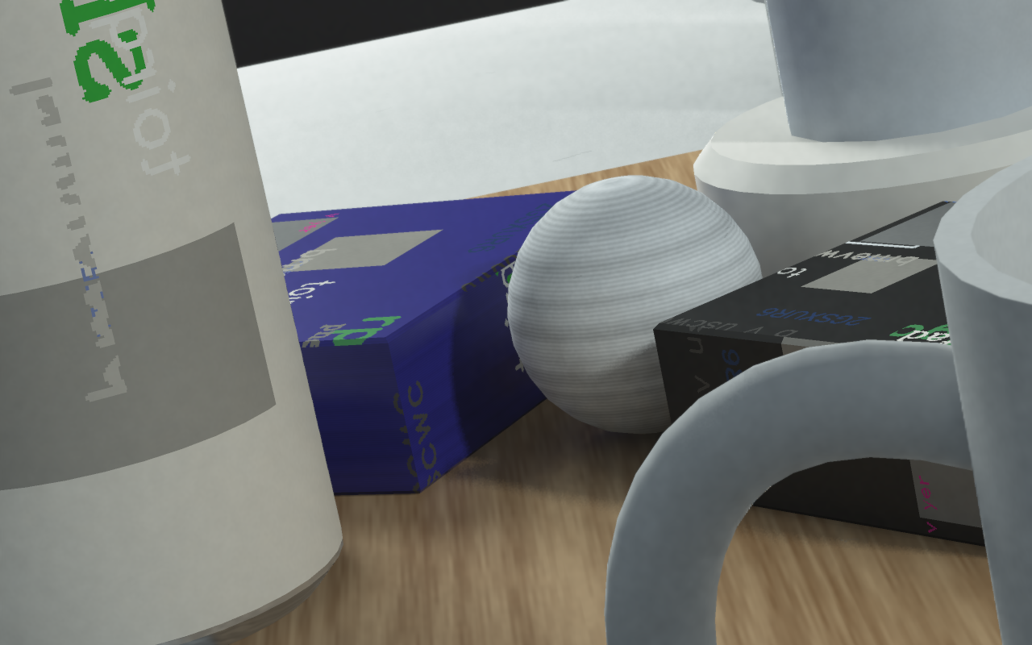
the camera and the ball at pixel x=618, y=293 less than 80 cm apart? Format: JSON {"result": true}
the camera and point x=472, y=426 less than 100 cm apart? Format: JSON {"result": true}
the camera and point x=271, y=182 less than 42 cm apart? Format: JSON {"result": false}
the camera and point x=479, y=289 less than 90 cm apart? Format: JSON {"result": true}
